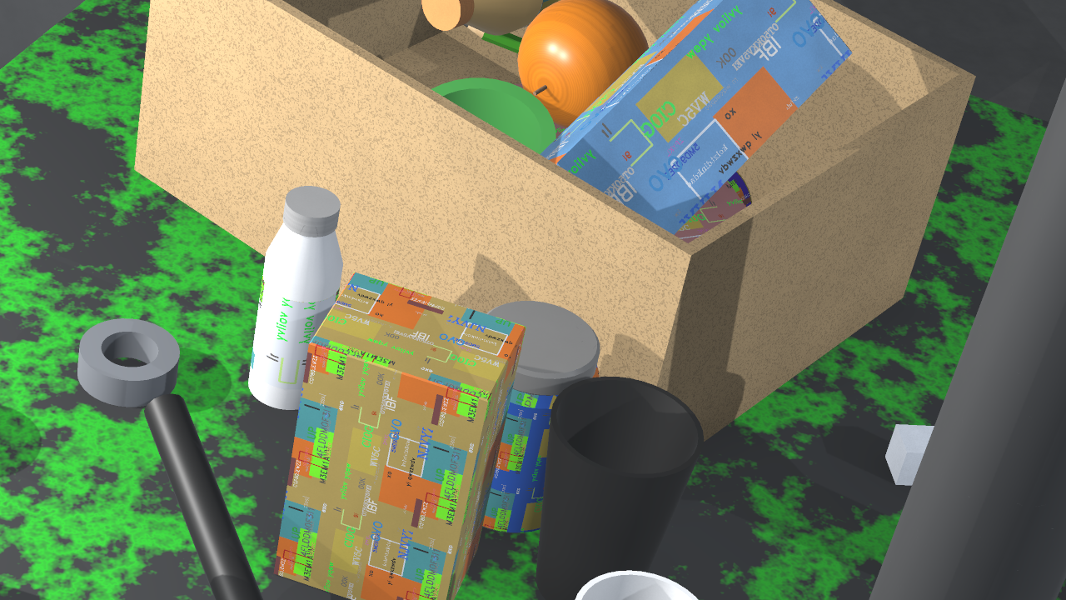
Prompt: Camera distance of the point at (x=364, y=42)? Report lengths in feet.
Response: 5.5 feet

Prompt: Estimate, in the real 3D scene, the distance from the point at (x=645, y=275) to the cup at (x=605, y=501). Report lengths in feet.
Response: 0.5 feet

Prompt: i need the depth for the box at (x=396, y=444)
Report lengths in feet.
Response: 4.0 feet

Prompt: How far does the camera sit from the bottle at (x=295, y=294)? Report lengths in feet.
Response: 4.4 feet

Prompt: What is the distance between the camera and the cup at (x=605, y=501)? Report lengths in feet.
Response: 4.1 feet

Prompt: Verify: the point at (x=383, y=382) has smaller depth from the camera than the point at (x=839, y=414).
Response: yes

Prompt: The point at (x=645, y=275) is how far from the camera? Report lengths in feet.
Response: 4.3 feet

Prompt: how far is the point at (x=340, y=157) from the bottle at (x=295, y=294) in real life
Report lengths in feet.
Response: 0.4 feet

